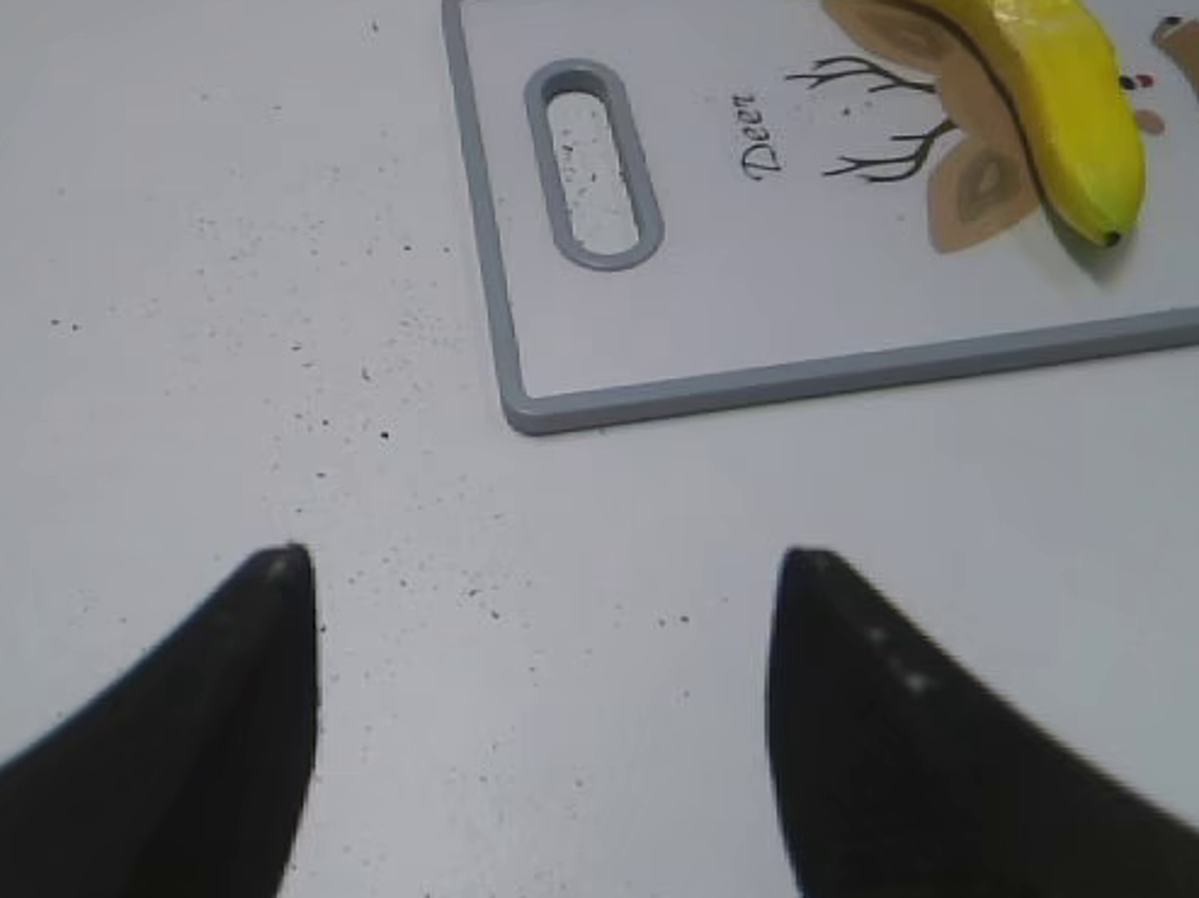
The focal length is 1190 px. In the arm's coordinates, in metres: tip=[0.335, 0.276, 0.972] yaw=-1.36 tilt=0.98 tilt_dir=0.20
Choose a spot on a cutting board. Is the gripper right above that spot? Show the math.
Cutting board: pixel (819, 222)
Going straight down, the gripper lands: below the image
Gap right in the image ≈ 0.105 m
Gap up in the image ≈ 0.234 m
Image right, in the arm's axes = (cos(yaw), sin(yaw)) = (cos(-1.36), sin(-1.36)) = (0.209, -0.978)
Image up, in the arm's axes = (-sin(yaw), cos(yaw)) = (0.978, 0.209)
Move = gap right * image right + gap up * image up = 0.105 * (0.209, -0.978) + 0.234 * (0.978, 0.209) = (0.251, -0.054) m
Goal = tip + move = (0.335, 0.276) + (0.251, -0.054) = (0.586, 0.222) m
Distance to move = sqrt(0.251^2 + (-0.054)^2) = 0.257 m
Lined up (within 0.02 m)? 0.257 >= 0.02, so no
